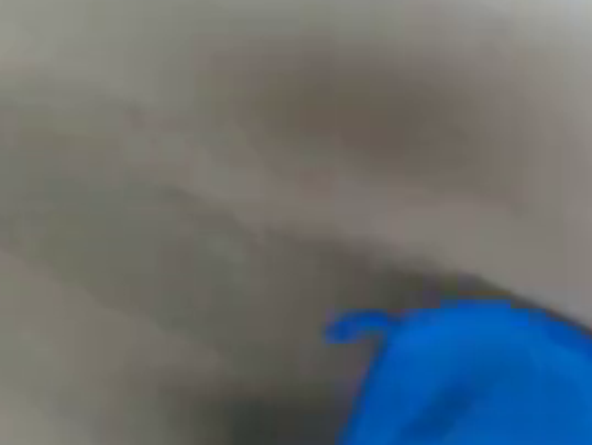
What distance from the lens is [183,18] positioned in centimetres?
21.7

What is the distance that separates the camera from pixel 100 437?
9.85 inches

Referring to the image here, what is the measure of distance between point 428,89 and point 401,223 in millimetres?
34

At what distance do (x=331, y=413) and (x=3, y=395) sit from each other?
0.093 metres

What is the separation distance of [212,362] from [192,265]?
2.8 cm

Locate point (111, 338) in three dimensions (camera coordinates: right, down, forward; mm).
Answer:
(-49, 32, 242)

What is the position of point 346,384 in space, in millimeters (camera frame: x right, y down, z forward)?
(14, 44, 229)

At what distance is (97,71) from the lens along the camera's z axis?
225mm

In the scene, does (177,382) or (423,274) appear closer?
(423,274)

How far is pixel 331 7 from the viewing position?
0.208 m

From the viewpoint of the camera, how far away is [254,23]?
0.213 meters

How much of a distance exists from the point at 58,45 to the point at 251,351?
0.091 meters

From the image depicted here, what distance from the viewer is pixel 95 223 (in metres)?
0.235

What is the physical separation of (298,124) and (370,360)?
2.54 inches

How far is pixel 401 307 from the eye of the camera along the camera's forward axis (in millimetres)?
221

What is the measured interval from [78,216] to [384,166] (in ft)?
0.269

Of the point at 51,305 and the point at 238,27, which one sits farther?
the point at 51,305

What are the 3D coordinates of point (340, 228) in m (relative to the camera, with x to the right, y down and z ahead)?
(0.012, 0.002, 0.220)

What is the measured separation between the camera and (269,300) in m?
0.229

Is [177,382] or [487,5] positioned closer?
[487,5]

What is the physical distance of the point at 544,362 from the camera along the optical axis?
0.687 ft
